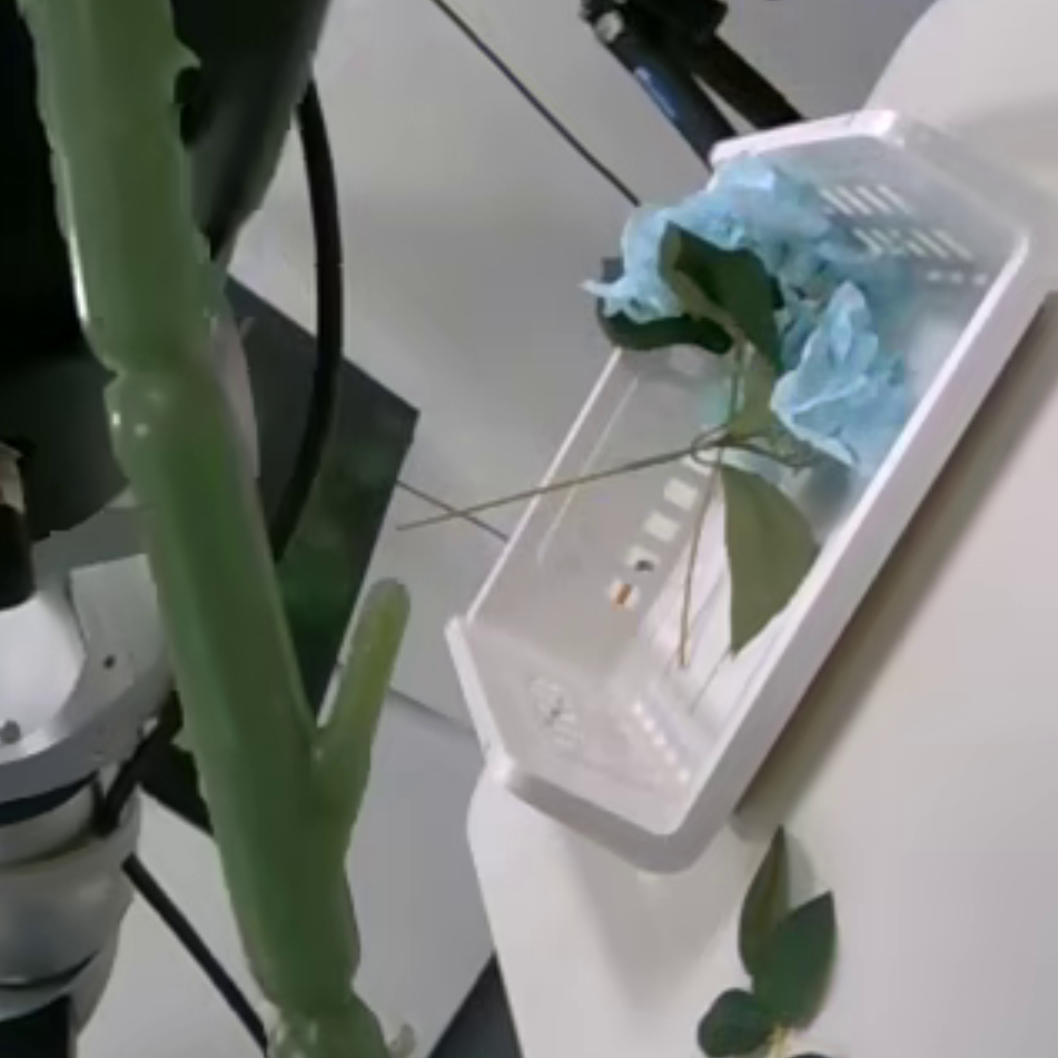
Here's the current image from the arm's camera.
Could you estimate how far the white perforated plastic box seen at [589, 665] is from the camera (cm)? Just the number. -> 85.2
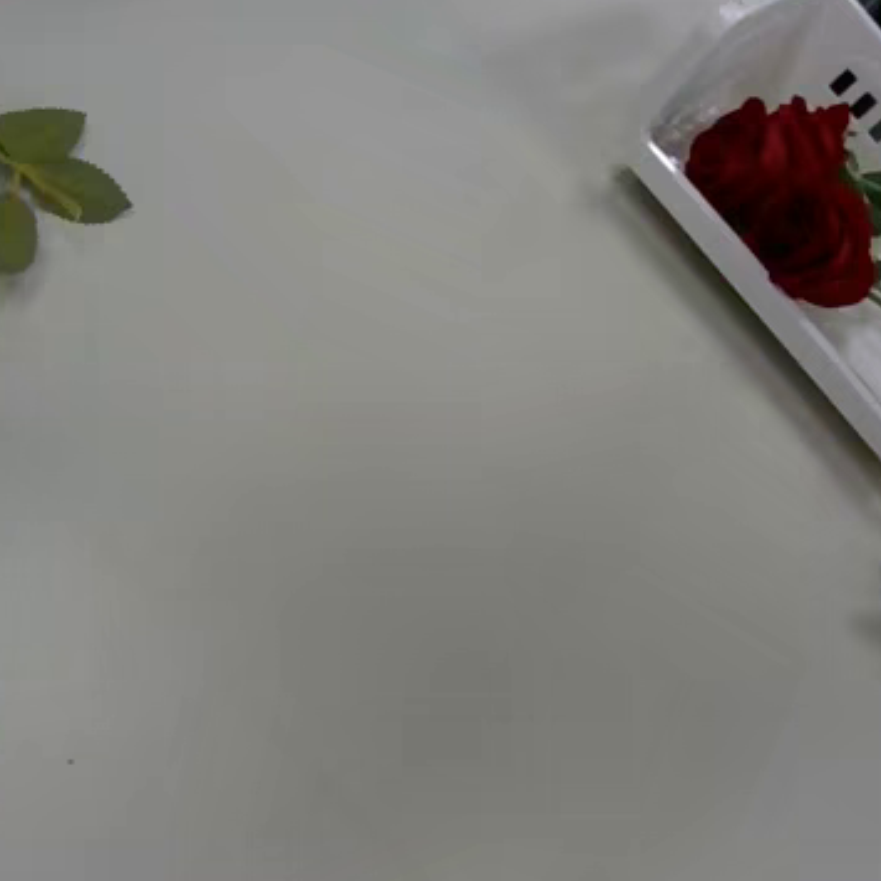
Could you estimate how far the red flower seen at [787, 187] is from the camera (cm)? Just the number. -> 66.7
